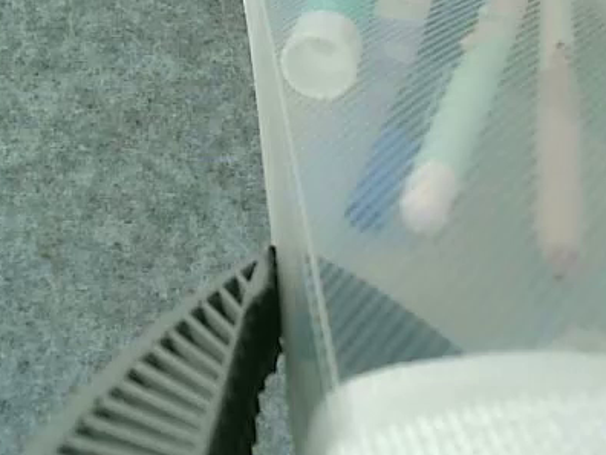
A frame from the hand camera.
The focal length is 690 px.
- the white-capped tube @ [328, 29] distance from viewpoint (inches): 8
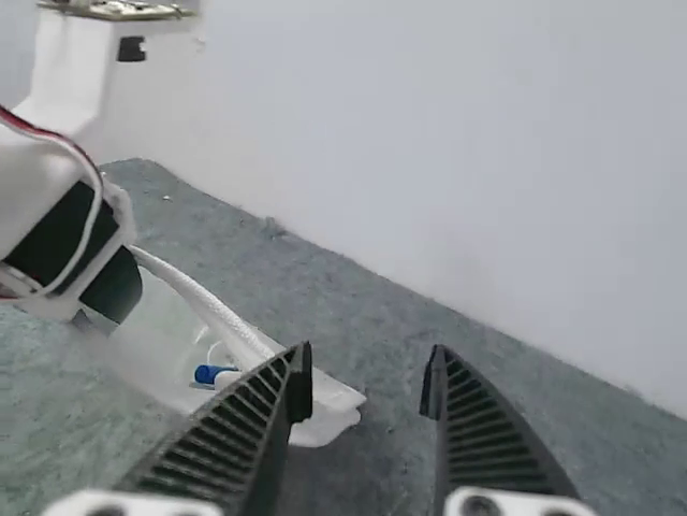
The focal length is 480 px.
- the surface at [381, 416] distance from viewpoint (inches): 14
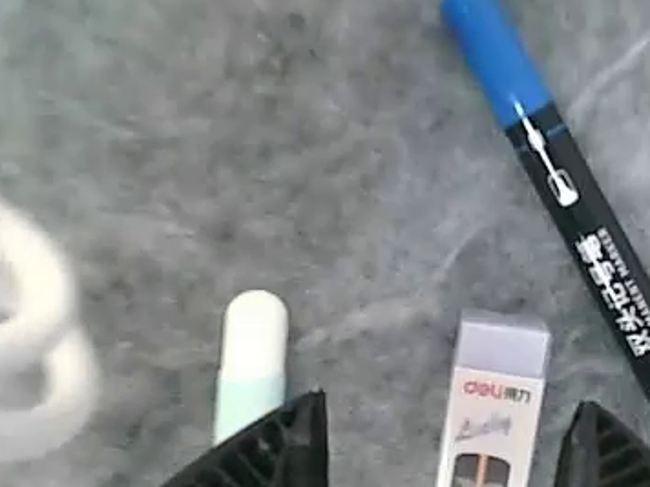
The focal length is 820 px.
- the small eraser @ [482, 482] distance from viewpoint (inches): 6
